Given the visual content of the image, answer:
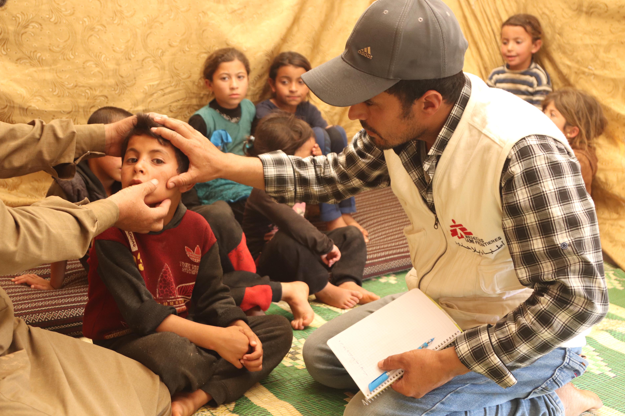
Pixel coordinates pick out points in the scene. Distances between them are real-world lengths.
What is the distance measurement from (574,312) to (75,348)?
99cm

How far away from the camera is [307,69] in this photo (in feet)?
8.70

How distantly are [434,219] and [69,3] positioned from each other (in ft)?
5.91

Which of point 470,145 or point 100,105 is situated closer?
point 470,145

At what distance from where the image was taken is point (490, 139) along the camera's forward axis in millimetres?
1064

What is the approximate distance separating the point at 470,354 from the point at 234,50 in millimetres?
1919

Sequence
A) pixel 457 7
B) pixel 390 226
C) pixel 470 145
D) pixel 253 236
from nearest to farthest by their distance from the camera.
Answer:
pixel 470 145 < pixel 253 236 < pixel 390 226 < pixel 457 7

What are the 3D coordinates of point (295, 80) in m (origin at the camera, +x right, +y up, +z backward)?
(-0.08, 0.64, -2.58)

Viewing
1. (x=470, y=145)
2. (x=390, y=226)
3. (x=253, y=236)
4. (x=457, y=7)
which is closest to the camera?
(x=470, y=145)

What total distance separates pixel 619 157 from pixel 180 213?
219 centimetres

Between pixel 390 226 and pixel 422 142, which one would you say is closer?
pixel 422 142

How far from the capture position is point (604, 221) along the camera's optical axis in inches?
98.7

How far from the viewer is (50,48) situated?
2131 mm

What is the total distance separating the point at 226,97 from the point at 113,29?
0.56 m

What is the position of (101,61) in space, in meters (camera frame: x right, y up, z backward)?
(-0.92, 0.64, -2.24)

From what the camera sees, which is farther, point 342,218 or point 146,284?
point 342,218

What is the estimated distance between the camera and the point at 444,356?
1048mm

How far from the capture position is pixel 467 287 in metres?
1.19

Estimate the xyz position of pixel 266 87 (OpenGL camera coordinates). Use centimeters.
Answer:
(-25, 65, -275)

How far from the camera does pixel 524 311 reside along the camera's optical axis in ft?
3.33

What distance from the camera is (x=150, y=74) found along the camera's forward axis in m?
2.37

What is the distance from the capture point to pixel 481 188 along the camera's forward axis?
3.55 feet

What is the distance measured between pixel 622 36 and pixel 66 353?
2763mm
